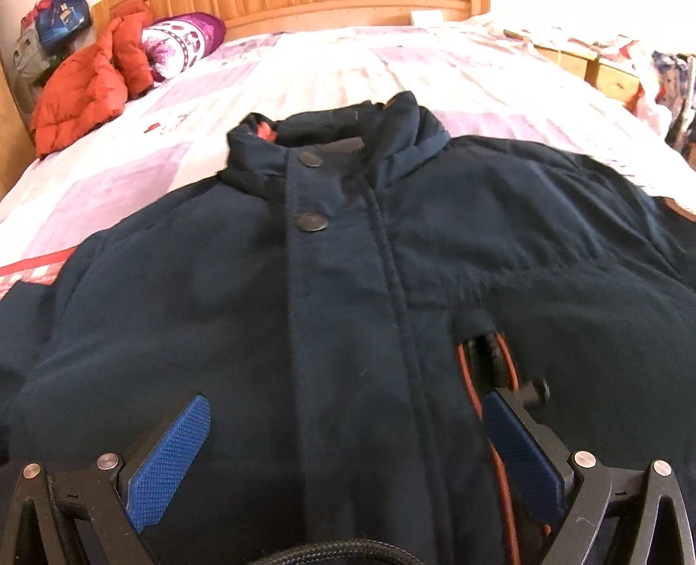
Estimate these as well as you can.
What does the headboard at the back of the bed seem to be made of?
Wood
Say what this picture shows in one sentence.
The picture shows a dark jacket spread out on a bed, with my blue-padded gripper fingers in the foreground.
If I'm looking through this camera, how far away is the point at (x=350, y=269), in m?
0.153
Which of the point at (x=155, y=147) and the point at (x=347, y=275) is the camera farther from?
point at (x=155, y=147)
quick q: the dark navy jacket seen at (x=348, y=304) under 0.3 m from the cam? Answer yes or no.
Yes.
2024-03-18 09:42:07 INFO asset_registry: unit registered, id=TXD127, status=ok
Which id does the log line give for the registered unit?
The log line gives the id TXD127.
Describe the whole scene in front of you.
A dark jacket with a stand-up collar is laid out on a bed covered with a pale, patterned sheet, and my two gripper fingers with blue pads reach in over it. Behind it are a bright red puffy item, a purple and white cushion-like item and a wooden headboard. Some wooden furniture with assorted items stands at the right.
